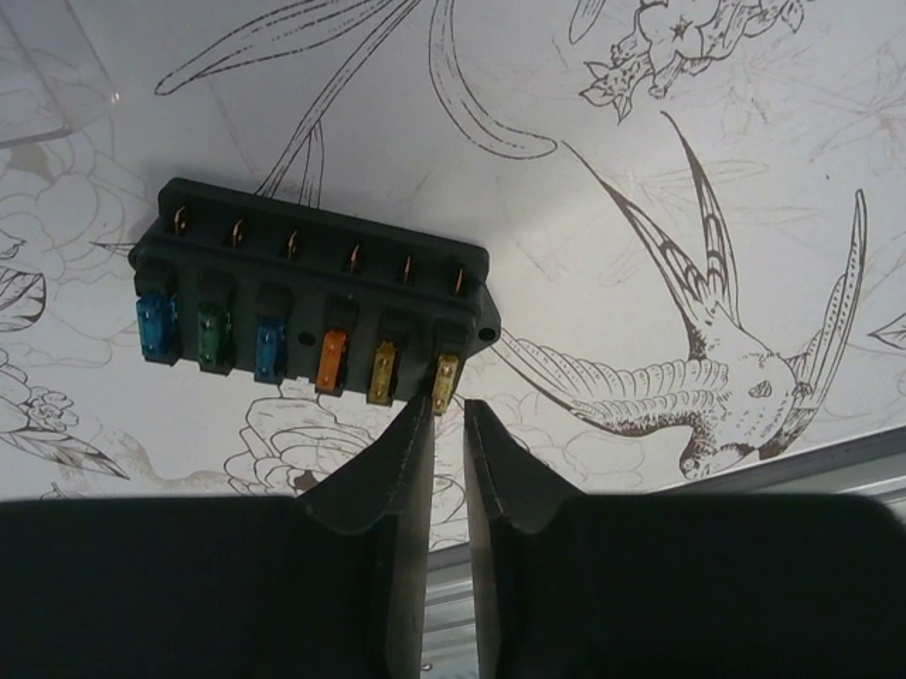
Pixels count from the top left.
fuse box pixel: column 312, row 320
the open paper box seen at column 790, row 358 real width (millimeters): Not in this picture
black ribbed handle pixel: Black ribbed handle not visible
